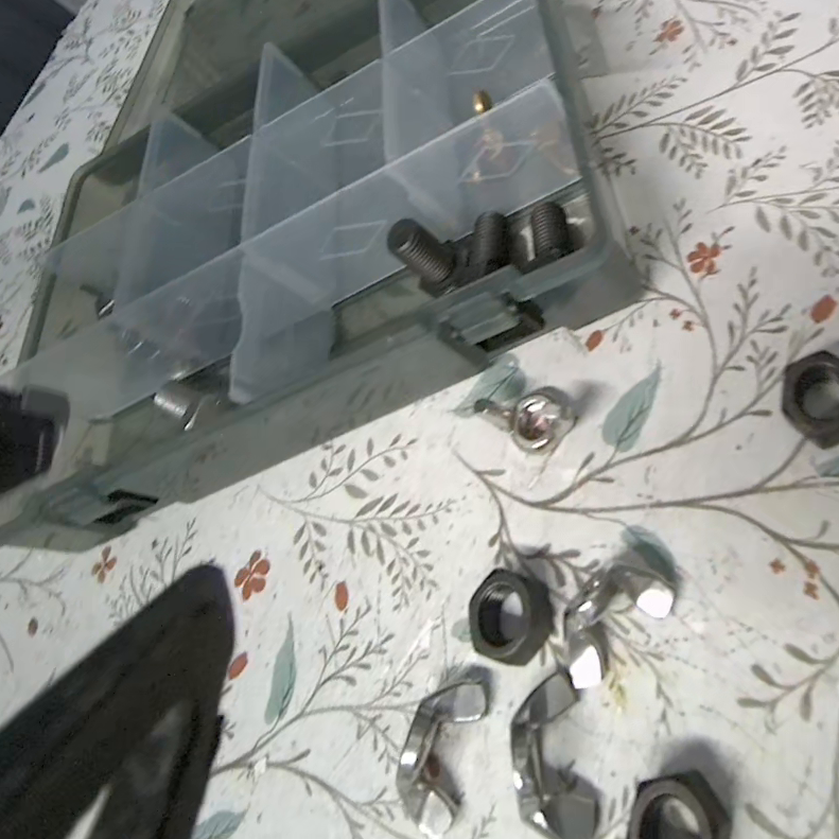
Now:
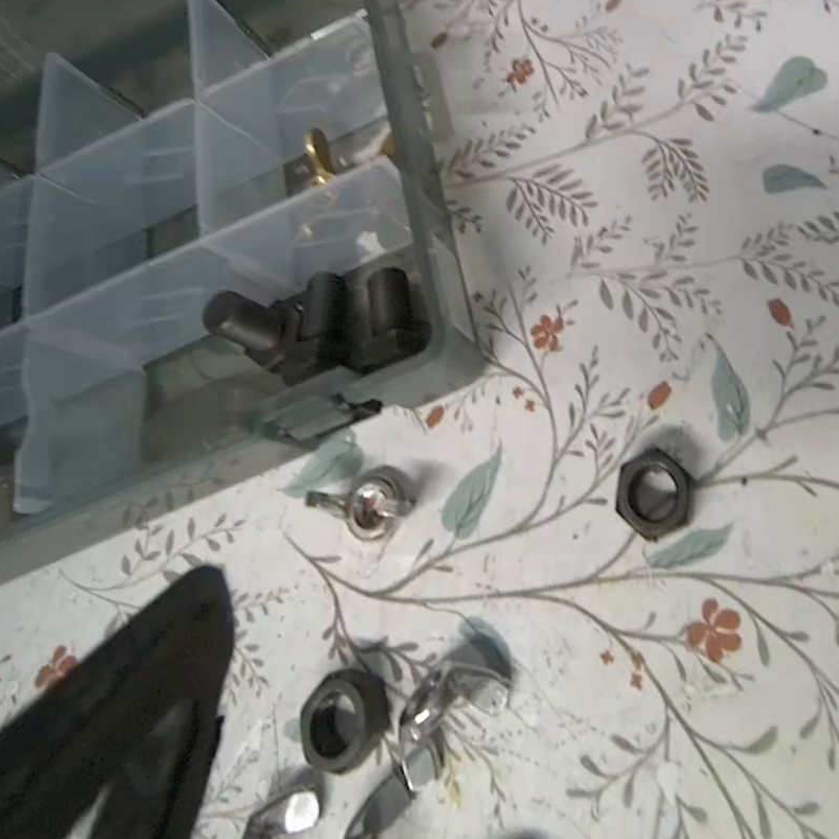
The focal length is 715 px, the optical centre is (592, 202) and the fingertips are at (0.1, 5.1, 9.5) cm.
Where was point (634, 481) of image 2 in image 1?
[802, 385]
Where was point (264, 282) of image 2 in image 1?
[438, 221]
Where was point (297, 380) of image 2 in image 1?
[468, 284]
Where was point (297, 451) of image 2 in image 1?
[466, 368]
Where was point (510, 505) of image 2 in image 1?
[670, 419]
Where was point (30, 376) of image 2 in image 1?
[244, 292]
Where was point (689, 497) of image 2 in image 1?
out of view
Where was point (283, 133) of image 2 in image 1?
[454, 96]
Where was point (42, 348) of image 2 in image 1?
[254, 272]
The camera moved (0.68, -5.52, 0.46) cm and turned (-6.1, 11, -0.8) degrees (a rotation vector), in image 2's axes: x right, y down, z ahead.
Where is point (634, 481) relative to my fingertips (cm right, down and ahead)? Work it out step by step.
Match in image 1: (802, 385)
Lens distortion: small
With the camera's turn undone = (802, 385) rotated by (6.1, -11, 0.8) degrees = (654, 302)
Shift in y = 302 - 481 = -179 px
Pixels from centre = 302 - 202 = 100 px
Depth = (focal length * move down - pixels from centre * move ahead) / shift = (715 * (-5.52) - 100 * 0.46) / (-179) = (-3946.8 - 46) / (-179) = -3992.8 / (-179) = 22.3 cm
Right of the camera: about 1.3 cm
Down from the camera: about 8.1 cm
From the fingertips = (right, down, depth) - fingertips = (1.3, 8.1, 22.3) - (0.1, 5.1, 9.5) = (1.2, 3.0, 12.8) cm
Between the fingers? no
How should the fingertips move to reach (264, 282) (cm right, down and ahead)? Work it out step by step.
Match in image 1: (438, 221)
Lens distortion: small
With the camera's turn undone = (438, 221) rotated by (6.1, -11, 0.8) degrees = (286, 140)
Shift in y = 140 - 282 = -142 px
Pixels from centre = 140 - 202 = -62 px
Depth = (focal length * move down - pixels from centre * move ahead) / shift = (715 * (-5.52) - (-62) * 0.46) / (-142) = (-3946.8 - (-28.52)) / (-142) = -3918.28 / (-142) = 27.6 cm
Right of the camera: about -12.6 cm
Down from the camera: about 2.9 cm
From the fingertips = (right, down, depth) - fingertips = (-12.6, 2.9, 27.6) - (0.1, 5.1, 9.5) = (-12.7, -2.2, 18.1) cm
Between the fingers? no
